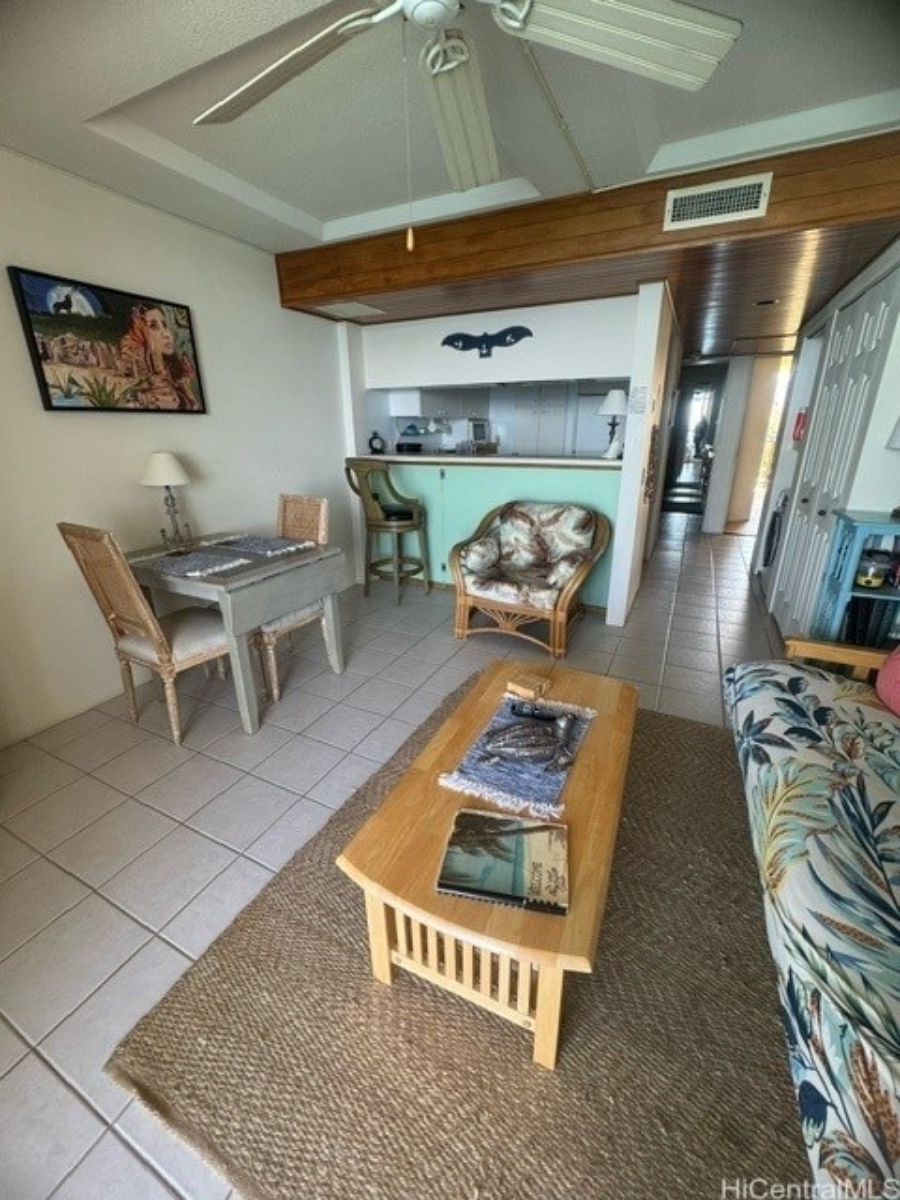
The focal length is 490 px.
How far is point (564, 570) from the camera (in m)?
3.047
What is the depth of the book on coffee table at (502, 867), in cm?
110.7
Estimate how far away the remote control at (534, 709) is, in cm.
165.7
